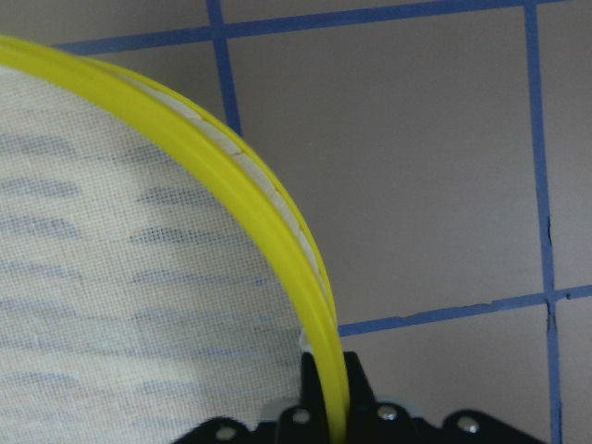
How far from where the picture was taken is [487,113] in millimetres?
332

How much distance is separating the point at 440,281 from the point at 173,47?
0.273 m

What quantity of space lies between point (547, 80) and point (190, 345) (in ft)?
1.076

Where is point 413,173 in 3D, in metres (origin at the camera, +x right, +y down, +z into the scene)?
(0.088, -0.036, 0.334)

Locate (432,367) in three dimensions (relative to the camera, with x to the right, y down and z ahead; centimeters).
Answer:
(11.0, 12.5, 36.0)

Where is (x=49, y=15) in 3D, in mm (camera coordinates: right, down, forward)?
(-176, -143, 297)

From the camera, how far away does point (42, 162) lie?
15.5 cm

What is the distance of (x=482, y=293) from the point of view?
1.161ft

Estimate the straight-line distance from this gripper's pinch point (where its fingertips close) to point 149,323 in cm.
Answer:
7.1

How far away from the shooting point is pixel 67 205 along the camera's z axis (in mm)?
156

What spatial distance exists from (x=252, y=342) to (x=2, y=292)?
3.82 inches

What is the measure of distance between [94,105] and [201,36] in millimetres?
180

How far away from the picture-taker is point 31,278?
16.0cm

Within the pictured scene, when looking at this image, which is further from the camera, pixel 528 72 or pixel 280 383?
pixel 528 72

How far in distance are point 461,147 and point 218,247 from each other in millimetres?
245

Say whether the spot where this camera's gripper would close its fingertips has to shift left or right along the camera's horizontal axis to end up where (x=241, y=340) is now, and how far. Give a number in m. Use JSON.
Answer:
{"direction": "left", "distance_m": 0.033}

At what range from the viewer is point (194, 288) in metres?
0.158

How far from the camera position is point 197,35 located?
12.07 inches

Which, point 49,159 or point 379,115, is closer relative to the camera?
point 49,159

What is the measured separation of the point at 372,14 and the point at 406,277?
0.665ft

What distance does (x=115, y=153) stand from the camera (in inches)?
6.09

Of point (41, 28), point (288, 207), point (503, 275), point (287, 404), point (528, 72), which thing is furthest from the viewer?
point (503, 275)

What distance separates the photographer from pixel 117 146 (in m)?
0.154

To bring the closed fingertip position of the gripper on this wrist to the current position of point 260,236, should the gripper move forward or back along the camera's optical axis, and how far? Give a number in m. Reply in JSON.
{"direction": "back", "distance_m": 0.045}

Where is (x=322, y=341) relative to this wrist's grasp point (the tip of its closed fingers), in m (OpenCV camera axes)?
(-0.005, -0.025, -0.039)

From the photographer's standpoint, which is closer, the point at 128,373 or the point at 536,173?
the point at 128,373

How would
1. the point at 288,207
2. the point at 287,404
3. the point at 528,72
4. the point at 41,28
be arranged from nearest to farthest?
the point at 288,207
the point at 287,404
the point at 41,28
the point at 528,72
